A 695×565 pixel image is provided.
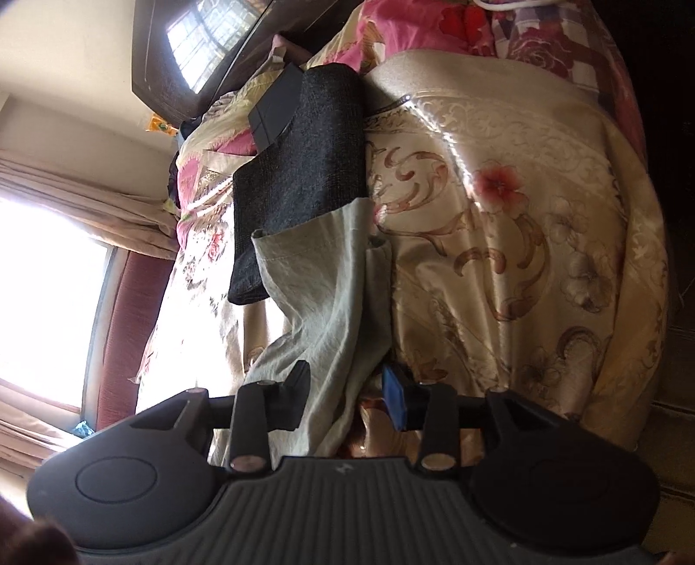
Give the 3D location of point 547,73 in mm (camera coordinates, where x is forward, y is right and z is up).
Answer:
(120, 112, 121)

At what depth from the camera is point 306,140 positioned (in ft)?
0.938

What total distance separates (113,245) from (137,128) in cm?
85.9

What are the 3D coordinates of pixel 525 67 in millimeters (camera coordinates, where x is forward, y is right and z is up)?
(126, 102, 127)

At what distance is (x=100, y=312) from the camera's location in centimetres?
191.2

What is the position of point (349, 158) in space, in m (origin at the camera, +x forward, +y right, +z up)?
(0.224, 0.004, 0.099)

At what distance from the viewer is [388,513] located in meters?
0.043

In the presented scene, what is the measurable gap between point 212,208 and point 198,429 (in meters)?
0.788

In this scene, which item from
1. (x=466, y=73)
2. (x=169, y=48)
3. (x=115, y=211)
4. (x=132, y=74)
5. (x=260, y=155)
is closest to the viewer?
(x=466, y=73)

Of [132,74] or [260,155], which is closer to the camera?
[260,155]

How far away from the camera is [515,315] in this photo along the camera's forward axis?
0.125m

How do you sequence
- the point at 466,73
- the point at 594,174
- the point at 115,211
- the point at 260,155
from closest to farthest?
the point at 594,174, the point at 466,73, the point at 260,155, the point at 115,211

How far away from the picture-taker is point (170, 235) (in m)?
2.025

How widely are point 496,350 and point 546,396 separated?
0.033 metres

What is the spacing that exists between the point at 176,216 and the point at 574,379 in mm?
2316

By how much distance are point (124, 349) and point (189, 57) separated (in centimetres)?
196.2

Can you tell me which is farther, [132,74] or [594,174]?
[132,74]

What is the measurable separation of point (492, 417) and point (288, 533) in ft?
0.186

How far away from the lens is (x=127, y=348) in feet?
6.262

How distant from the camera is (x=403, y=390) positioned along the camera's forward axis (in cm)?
9.5

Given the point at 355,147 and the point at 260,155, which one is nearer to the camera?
the point at 355,147

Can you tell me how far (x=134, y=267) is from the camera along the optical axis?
1.910 m

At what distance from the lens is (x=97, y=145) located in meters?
1.656
